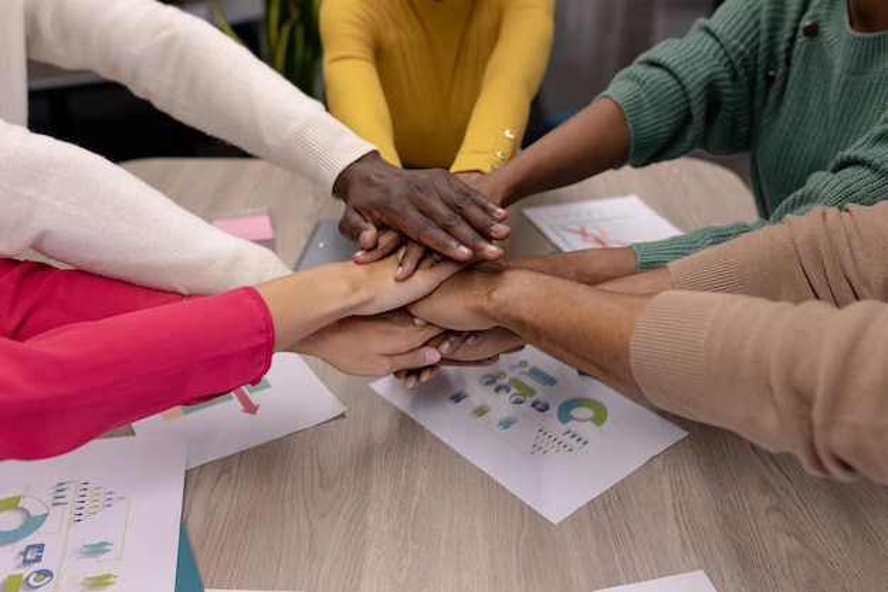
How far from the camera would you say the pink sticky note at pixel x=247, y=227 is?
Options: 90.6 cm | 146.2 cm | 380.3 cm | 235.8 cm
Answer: 146.2 cm
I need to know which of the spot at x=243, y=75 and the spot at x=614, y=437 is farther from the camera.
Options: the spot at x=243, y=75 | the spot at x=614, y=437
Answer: the spot at x=243, y=75
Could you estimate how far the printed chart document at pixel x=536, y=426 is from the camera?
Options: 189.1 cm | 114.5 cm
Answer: 114.5 cm
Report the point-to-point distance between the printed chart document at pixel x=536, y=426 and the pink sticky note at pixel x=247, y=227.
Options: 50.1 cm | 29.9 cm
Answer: 50.1 cm
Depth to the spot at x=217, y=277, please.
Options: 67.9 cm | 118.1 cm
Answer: 118.1 cm
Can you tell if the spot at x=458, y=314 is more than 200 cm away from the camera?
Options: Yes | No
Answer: No
